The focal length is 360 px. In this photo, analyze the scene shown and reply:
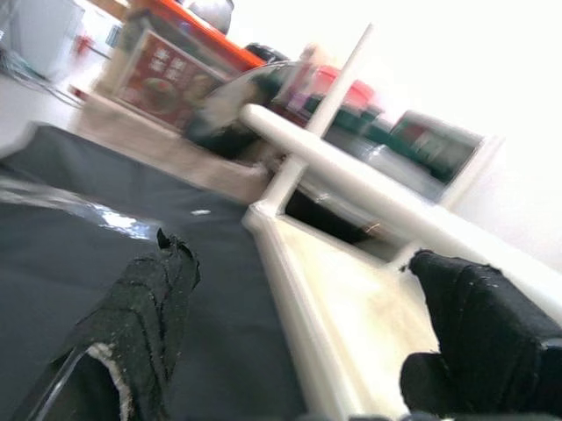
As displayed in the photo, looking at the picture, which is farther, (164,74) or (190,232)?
(164,74)

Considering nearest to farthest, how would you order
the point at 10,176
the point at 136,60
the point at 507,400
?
the point at 507,400
the point at 10,176
the point at 136,60

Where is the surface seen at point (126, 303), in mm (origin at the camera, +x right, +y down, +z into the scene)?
(-30, 18, 68)

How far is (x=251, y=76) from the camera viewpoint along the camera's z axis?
3.266ft

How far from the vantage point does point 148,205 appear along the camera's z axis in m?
0.458

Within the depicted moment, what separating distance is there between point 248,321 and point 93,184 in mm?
253

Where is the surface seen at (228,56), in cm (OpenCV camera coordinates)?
(-14.9, -41.2, 95.7)

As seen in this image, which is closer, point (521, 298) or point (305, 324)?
point (521, 298)

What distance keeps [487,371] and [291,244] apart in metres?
0.486

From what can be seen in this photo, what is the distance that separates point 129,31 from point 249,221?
2.102 ft

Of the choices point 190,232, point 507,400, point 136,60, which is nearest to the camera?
point 507,400

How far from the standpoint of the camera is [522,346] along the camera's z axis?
64 millimetres

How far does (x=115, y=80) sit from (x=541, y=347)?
1046 mm

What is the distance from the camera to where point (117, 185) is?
46.1 cm

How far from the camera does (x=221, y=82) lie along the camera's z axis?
38.20 inches

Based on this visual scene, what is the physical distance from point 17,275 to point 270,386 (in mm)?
209

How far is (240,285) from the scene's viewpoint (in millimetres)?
405

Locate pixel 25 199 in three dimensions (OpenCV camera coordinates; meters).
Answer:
(-0.245, -0.010, 0.338)

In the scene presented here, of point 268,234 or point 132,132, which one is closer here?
point 268,234

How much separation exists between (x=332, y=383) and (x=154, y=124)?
82.1 cm

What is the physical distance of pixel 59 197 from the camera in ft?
1.211

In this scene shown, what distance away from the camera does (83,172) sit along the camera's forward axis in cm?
44.5

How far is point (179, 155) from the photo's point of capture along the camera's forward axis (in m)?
0.986
